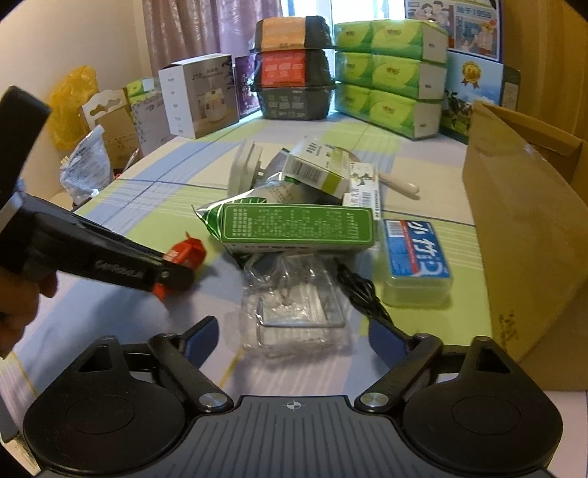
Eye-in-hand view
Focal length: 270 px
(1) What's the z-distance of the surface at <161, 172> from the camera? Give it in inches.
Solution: 17
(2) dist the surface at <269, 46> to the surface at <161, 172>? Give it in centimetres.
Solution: 36
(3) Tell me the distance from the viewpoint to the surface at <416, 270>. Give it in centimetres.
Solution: 19
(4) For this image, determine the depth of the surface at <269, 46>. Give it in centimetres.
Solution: 48
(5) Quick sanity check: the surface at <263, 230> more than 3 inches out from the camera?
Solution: yes
